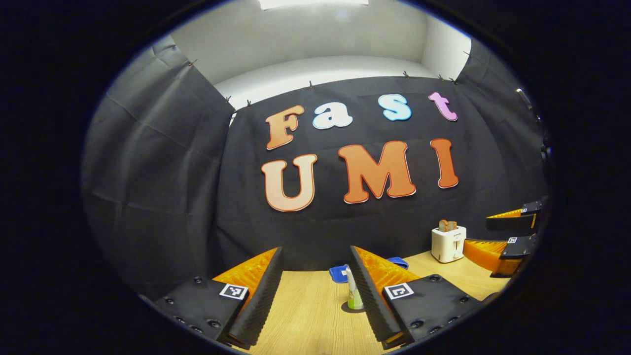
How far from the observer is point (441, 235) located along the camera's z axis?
1.488 ft

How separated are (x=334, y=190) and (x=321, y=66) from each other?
5.561 feet

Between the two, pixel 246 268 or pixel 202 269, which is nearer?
pixel 246 268

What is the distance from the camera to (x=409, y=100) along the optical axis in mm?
776

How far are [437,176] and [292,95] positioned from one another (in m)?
1.204

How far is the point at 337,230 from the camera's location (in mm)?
672

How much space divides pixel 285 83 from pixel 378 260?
1744mm

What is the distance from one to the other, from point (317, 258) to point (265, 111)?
118.4 cm

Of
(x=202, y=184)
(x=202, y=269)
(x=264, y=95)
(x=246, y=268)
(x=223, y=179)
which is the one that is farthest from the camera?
(x=264, y=95)

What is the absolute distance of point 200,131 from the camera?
2.549 ft

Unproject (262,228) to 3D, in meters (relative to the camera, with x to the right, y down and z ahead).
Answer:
(-0.271, 0.282, 0.745)

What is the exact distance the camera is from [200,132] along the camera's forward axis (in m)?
0.779

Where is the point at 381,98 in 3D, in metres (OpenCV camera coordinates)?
(0.433, -0.605, 0.838)

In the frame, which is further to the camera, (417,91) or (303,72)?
(303,72)

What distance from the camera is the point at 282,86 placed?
1.298 m

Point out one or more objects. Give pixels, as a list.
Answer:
- dark coaster (348, 310)

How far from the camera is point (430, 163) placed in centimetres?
63.4

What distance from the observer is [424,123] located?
696mm
